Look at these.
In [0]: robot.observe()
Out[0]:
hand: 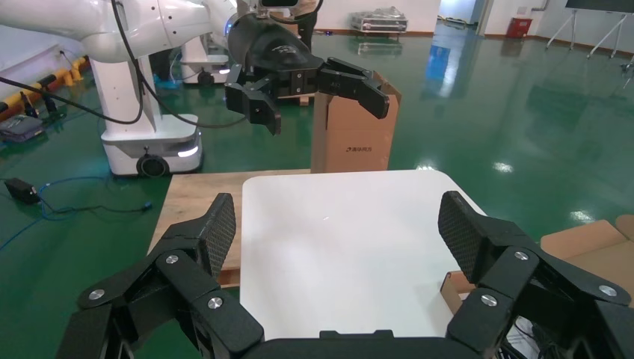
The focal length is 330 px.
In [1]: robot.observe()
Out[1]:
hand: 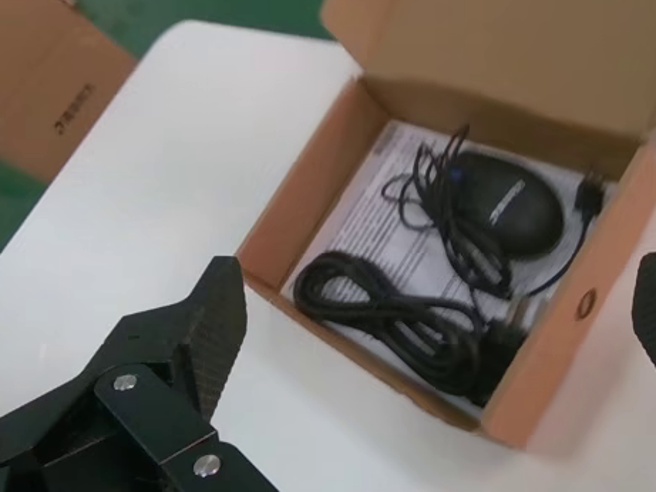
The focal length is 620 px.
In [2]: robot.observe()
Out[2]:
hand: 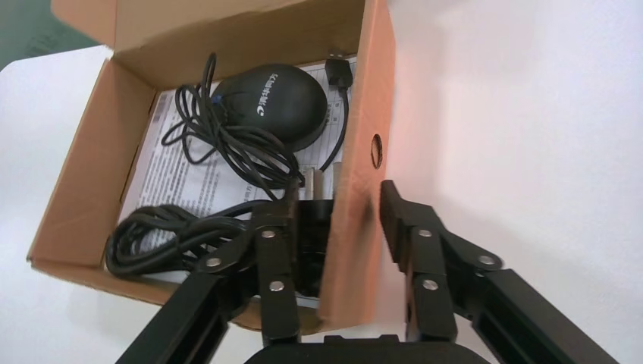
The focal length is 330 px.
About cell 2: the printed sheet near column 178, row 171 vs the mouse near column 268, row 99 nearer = mouse
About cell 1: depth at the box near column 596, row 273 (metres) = 0.30
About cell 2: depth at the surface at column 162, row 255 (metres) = 0.21
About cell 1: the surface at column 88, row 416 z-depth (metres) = 0.11
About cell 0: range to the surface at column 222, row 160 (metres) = 2.45
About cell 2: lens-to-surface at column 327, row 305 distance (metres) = 0.12
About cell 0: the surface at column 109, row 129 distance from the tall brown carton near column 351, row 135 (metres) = 1.62
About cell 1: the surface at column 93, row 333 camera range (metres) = 0.60
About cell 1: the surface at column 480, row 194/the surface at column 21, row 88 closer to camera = surface at column 480, row 194
